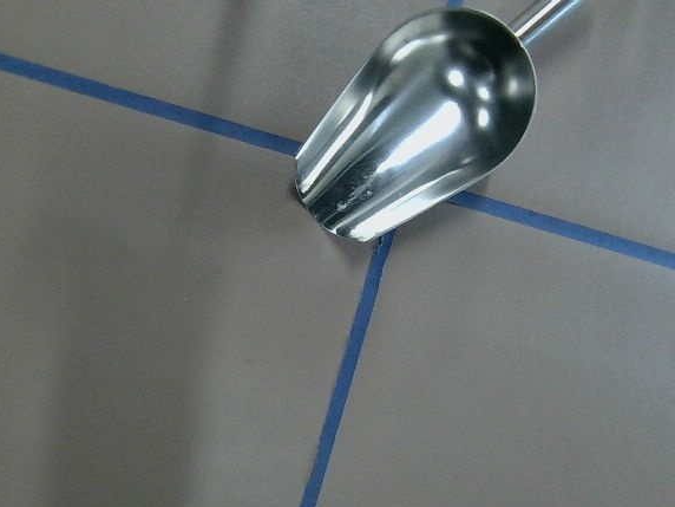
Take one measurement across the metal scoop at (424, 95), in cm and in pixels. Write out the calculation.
Real size ≈ 9.7 cm
Endpoints: (372, 55), (504, 158)
Size in pixels = √((504 - 372)² + (158 - 55)²) = 167 px
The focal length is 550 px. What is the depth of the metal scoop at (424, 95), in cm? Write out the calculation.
Distance = focal length × real size / size in pixels = 550 × 9.7 / 167 = 31.9 cm
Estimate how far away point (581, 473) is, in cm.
36.4
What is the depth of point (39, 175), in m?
0.337
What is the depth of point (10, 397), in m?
0.343
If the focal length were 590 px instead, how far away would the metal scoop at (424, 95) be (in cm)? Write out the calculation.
Distance = focal length × real size / size in pixels = 590 × 9.7 / 167 = 34.3 cm
